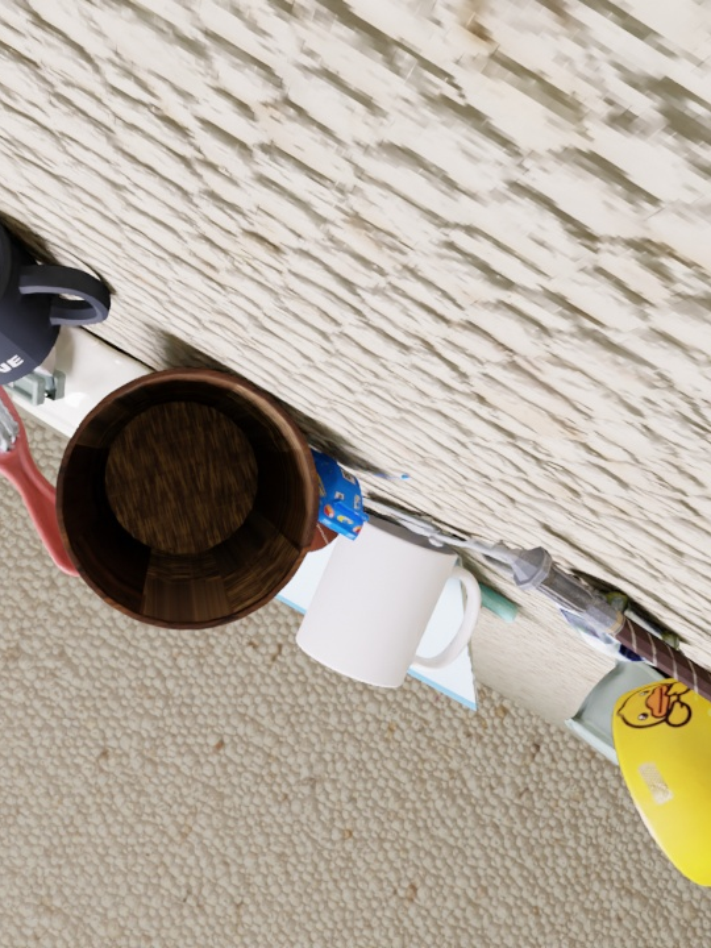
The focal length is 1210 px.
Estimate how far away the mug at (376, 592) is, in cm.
77.2
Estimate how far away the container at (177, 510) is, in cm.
68.6
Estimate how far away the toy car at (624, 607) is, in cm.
62.2
